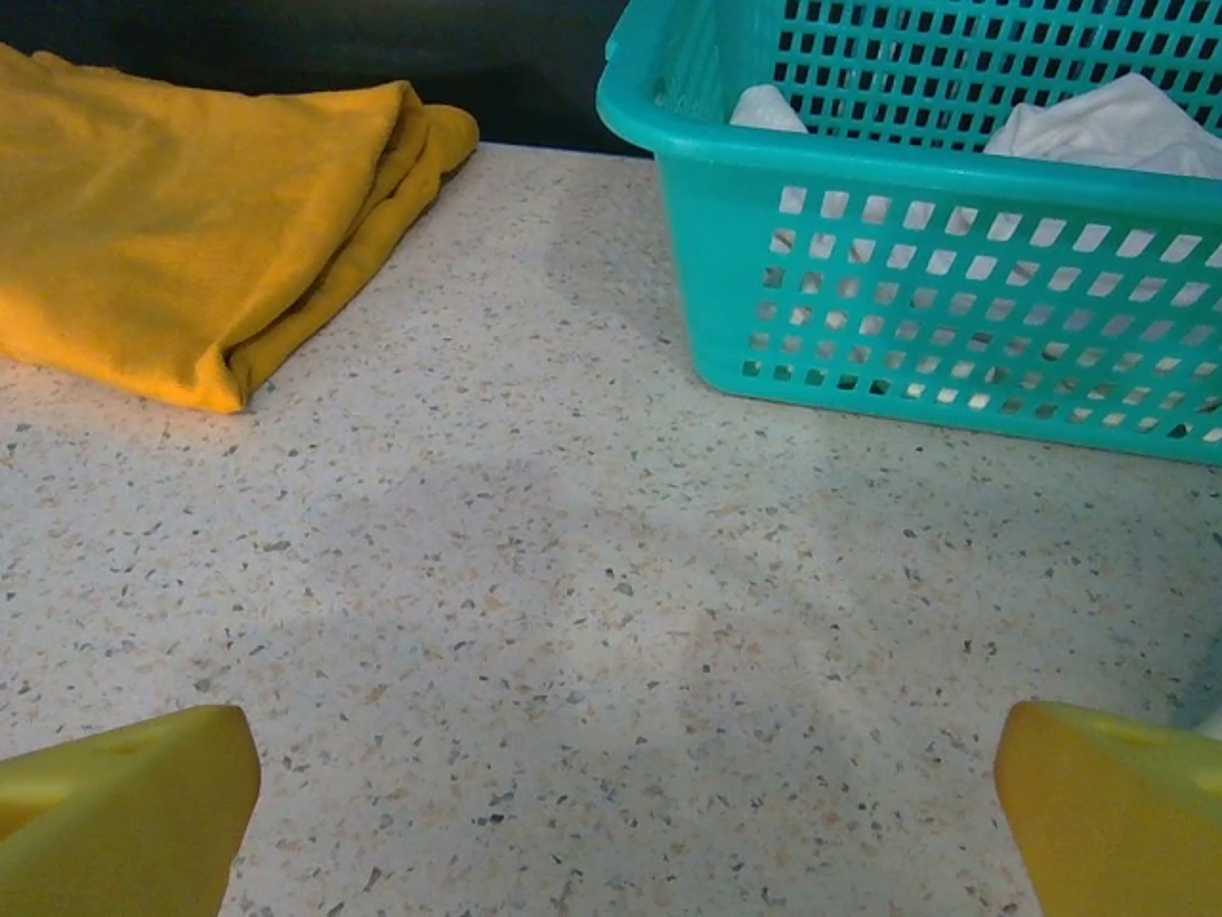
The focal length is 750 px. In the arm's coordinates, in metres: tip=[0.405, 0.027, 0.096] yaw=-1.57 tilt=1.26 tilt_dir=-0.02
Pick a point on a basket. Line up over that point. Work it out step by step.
Basket: pixel (917, 287)
Going straight down, the gripper lands: below the image
Gap right in the image ≈ 0.084 m
Gap up in the image ≈ 0.140 m
Image right, in the arm's axes = (cos(yaw), sin(yaw)) = (cos(-1.57), sin(-1.57)) = (0.001, -1.000)
Image up, in the arm's axes = (-sin(yaw), cos(yaw)) = (1.000, 0.001)
Move = gap right * image right + gap up * image up = 0.084 * (0.001, -1.000) + 0.140 * (1.000, 0.001) = (0.140, -0.084) m
New position = tip + move = (0.405, 0.027) + (0.140, -0.084) = (0.545, -0.057) m
Distance to move = sqrt(0.140^2 + (-0.084)^2) = 0.163 m
Already lined up (within 0.02 m)? 0.163 >= 0.02, so no
